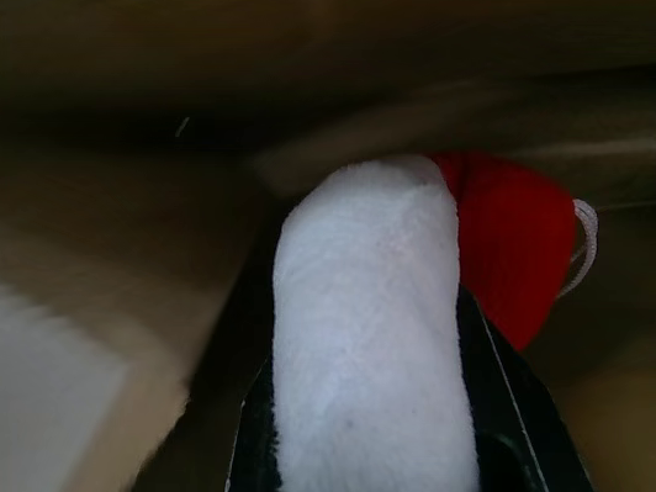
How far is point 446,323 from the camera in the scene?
0.213 feet

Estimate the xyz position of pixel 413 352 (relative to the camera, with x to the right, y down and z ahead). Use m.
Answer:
(0.010, 0.013, 0.059)

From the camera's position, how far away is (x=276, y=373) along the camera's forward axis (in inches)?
2.49

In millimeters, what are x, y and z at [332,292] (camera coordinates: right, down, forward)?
(1, 6, 61)

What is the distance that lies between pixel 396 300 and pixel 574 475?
30 mm

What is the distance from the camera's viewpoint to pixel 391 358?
0.06 metres

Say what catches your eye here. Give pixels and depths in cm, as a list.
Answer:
- white chicken (370, 333): 5.8 cm

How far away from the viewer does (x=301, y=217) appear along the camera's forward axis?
0.228ft

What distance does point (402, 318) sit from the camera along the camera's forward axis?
2.36 inches

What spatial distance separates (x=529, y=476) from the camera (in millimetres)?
58

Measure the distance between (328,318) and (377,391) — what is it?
10 mm

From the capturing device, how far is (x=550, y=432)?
2.45 inches

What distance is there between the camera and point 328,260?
0.207ft

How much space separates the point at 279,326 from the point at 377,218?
0.02m
